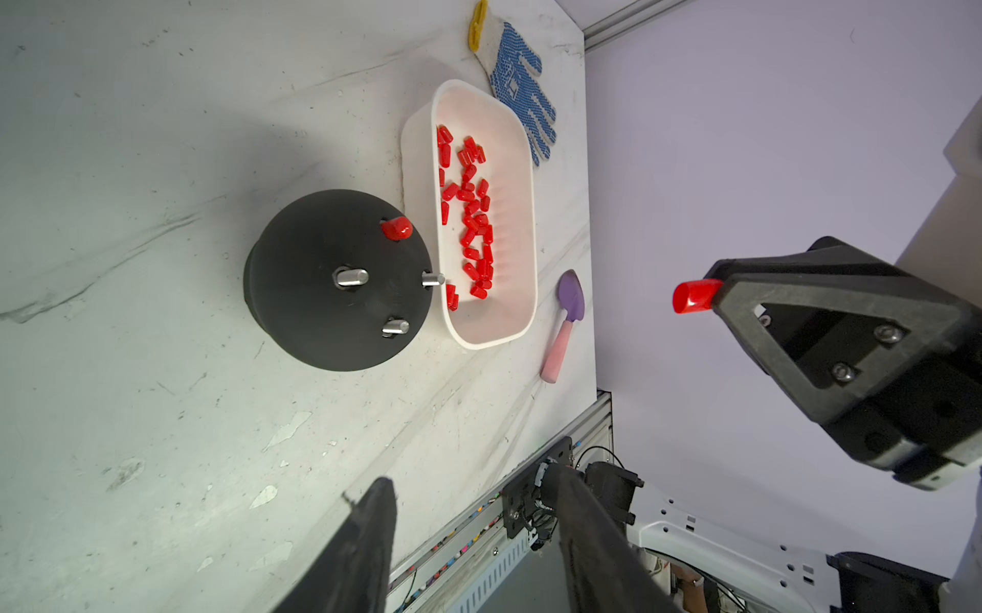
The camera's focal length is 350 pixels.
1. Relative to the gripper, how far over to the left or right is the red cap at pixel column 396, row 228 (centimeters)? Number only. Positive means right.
-5.1
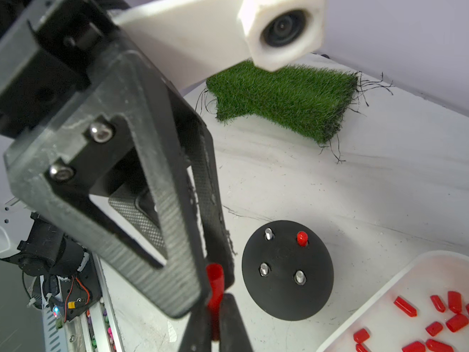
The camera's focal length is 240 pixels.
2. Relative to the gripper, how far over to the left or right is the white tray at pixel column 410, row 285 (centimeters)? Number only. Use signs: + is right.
+26.9
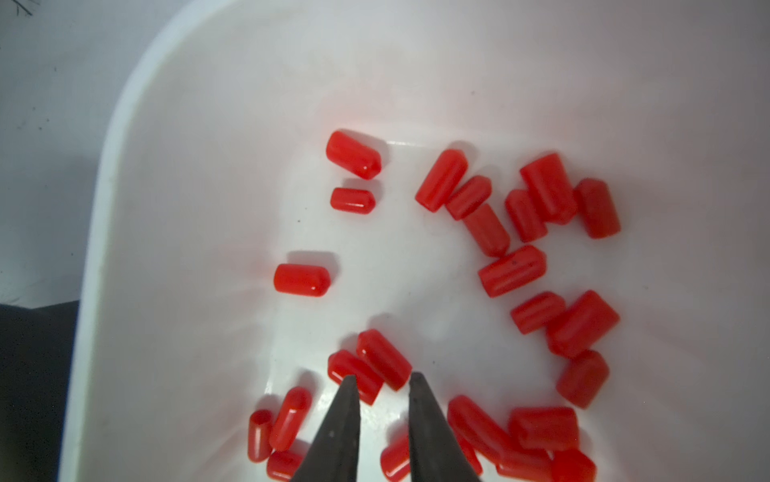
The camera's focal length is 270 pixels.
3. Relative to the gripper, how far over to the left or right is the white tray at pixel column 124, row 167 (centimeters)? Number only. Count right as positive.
-6.3
